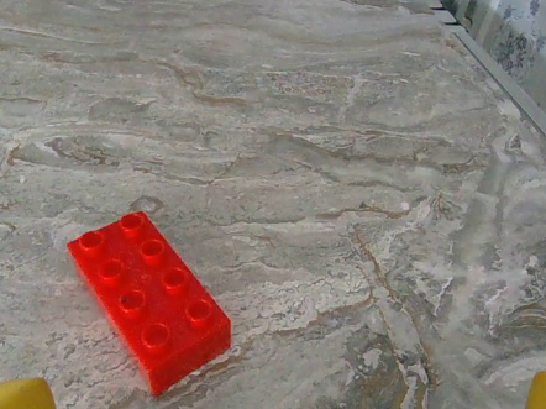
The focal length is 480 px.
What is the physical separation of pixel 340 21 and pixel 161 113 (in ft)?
0.574

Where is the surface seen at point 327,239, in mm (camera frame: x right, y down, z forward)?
(25, 16, 218)

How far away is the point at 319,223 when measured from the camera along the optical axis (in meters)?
0.224

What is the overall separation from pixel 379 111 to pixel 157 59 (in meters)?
0.144

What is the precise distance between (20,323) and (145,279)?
52 millimetres

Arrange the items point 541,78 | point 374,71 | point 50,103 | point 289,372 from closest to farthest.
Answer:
point 289,372, point 50,103, point 374,71, point 541,78

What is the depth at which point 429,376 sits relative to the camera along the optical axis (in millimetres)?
176

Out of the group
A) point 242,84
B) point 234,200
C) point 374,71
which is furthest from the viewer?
point 374,71

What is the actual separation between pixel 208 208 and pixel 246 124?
6.8cm

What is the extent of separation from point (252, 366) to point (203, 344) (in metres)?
0.023

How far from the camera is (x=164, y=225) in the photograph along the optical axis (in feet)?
0.709

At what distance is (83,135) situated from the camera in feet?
0.837

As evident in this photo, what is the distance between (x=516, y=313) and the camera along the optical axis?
198mm

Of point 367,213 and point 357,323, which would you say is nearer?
point 357,323

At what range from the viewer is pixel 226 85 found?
0.976ft

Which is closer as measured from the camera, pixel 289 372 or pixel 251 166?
pixel 289 372

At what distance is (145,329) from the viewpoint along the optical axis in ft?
0.514

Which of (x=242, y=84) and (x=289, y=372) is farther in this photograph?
(x=242, y=84)

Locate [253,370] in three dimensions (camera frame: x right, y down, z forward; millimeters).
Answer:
(-7, 60, 172)

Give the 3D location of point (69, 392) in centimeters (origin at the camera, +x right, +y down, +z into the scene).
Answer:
(-6.9, 6.3, 16.2)

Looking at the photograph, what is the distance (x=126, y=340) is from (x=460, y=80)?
0.276 meters

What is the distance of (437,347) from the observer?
18.4 centimetres

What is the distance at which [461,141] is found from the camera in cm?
27.8
